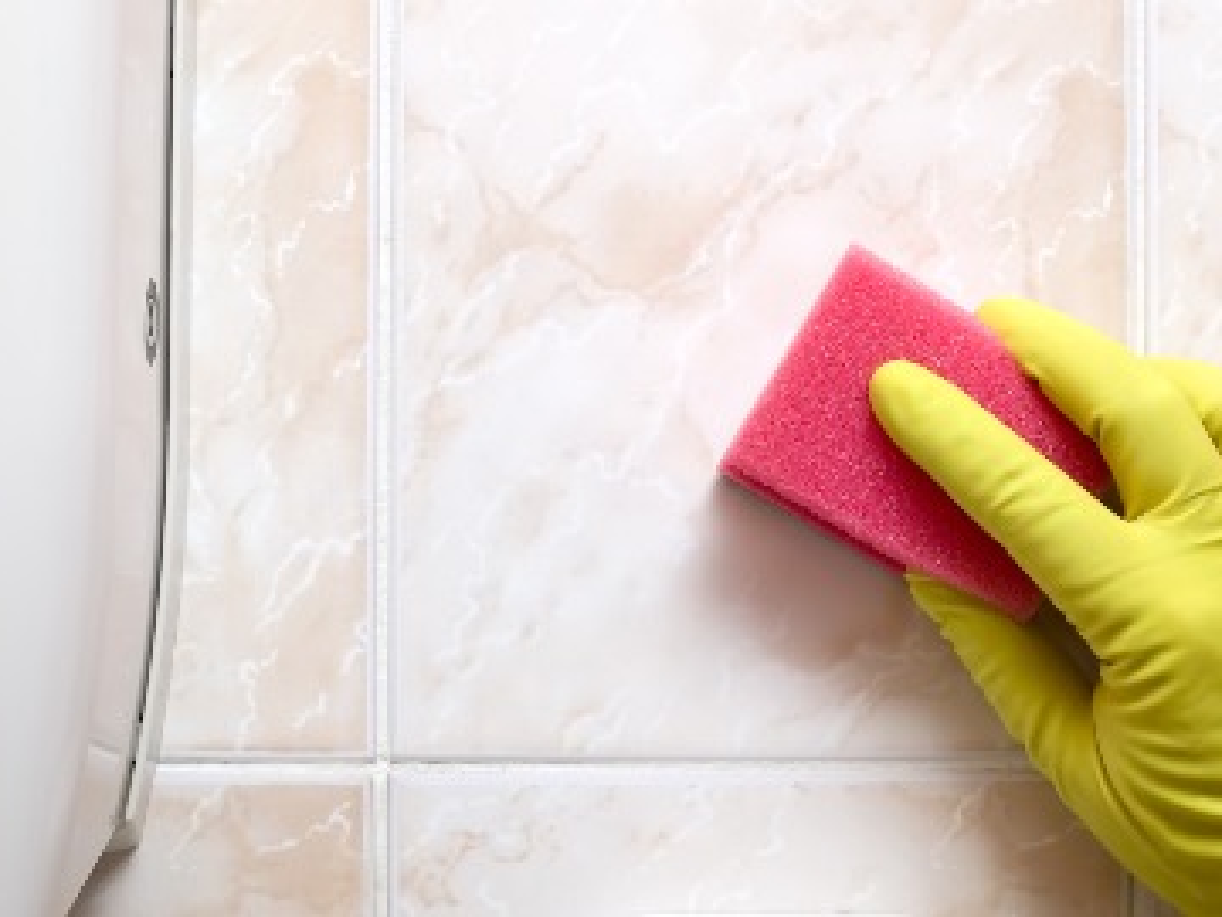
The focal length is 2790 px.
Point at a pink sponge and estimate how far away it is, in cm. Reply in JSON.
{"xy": [860, 456], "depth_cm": 66.2}
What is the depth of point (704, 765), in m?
0.692
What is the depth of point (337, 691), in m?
0.686
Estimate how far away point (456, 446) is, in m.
0.686
